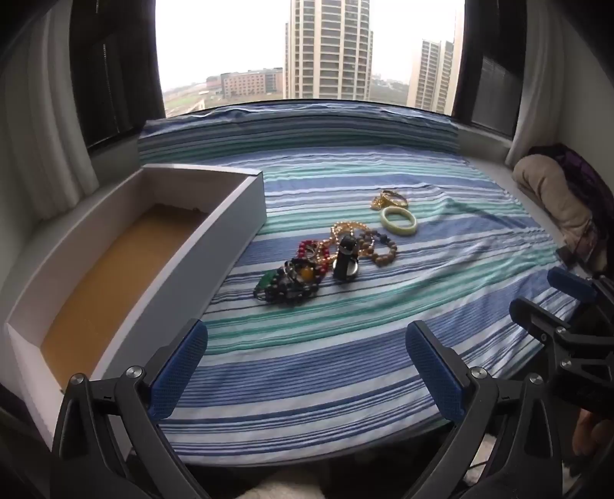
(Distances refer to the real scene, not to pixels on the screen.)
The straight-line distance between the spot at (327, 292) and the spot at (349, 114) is 63 cm.
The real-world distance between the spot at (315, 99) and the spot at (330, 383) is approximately 87 cm.
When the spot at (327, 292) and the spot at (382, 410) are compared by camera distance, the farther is the spot at (327, 292).
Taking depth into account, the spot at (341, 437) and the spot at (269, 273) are 24 cm apart.
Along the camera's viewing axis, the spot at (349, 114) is 68 cm out.
